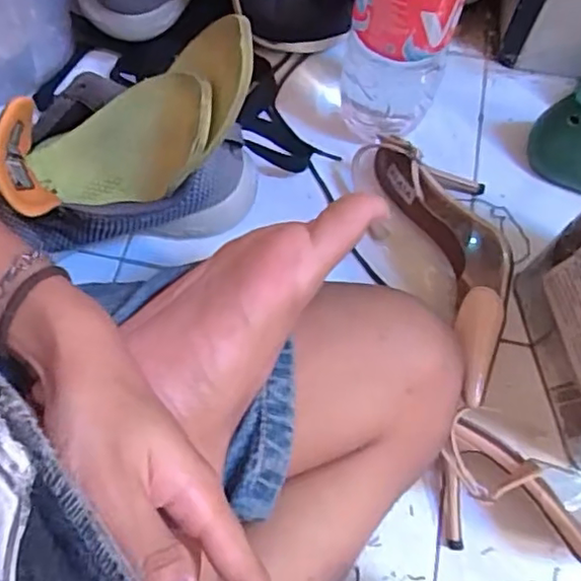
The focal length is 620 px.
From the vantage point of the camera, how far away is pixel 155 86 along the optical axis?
0.471 m

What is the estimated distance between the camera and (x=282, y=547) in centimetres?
37.3

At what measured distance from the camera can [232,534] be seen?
0.273 m

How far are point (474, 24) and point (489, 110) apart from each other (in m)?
0.100

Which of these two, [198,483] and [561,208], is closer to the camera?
[198,483]

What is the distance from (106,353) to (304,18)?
1.293 feet

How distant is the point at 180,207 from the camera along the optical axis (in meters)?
0.481

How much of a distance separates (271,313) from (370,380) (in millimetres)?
87

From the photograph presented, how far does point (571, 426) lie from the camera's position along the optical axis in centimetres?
48.6

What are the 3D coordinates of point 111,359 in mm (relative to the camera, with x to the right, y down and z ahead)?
(-82, 30, 284)

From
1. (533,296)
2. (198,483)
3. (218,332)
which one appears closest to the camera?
(198,483)

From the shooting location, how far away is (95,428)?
0.264 meters

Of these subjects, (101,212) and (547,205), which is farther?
(547,205)

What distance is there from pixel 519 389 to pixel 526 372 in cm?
1.6

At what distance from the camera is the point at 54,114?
500 millimetres

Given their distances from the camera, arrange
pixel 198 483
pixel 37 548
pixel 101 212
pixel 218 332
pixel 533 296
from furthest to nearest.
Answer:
pixel 533 296 → pixel 101 212 → pixel 218 332 → pixel 198 483 → pixel 37 548

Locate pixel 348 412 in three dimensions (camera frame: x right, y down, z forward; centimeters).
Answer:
(3.4, 7.0, 37.8)

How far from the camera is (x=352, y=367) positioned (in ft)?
1.252

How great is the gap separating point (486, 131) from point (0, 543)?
0.540 meters

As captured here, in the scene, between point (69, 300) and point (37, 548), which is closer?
point (37, 548)

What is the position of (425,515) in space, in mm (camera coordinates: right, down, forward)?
(99, 163, 484)

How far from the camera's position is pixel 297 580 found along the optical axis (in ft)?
1.217

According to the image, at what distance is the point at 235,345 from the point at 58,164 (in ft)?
0.972
